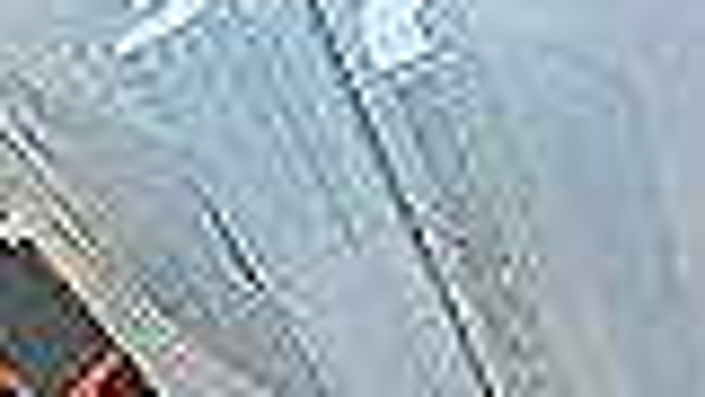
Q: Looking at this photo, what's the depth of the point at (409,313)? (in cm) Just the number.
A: 26.9
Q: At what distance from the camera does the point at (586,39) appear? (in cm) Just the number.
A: 15.8
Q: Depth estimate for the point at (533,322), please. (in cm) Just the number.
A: 23.2
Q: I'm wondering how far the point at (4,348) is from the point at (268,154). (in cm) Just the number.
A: 136.6
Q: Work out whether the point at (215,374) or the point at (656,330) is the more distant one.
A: point at (215,374)
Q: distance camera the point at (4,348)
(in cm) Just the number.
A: 139.2
